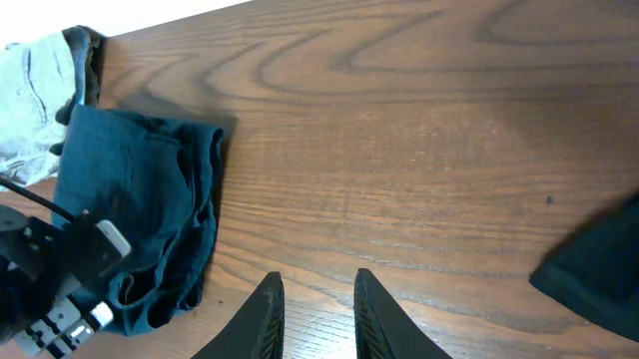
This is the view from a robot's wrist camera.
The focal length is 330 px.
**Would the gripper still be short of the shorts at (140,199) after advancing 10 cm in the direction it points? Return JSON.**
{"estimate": true}

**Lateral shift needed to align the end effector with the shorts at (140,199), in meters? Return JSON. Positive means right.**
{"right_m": -0.192}

